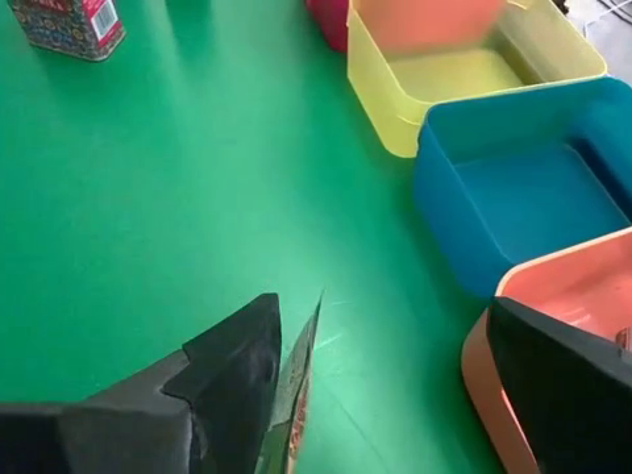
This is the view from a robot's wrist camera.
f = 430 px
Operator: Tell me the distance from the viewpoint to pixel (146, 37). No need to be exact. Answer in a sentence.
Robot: Pixel (146, 37) is at a depth of 0.38 m.
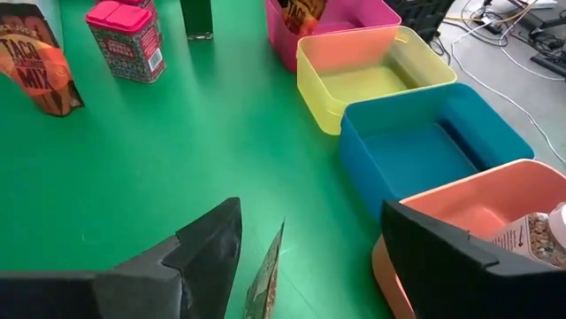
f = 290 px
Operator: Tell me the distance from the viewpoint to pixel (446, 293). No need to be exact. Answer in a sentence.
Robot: Pixel (446, 293) is at a depth of 0.07 m.
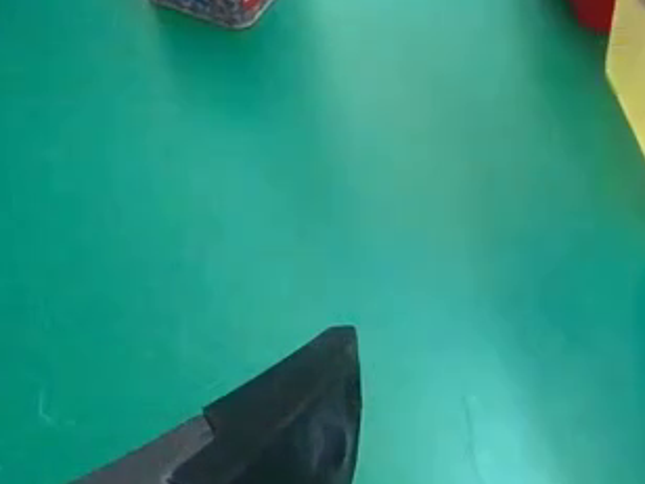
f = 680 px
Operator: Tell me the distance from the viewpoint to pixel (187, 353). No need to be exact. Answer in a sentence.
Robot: Pixel (187, 353) is at a depth of 0.29 m.
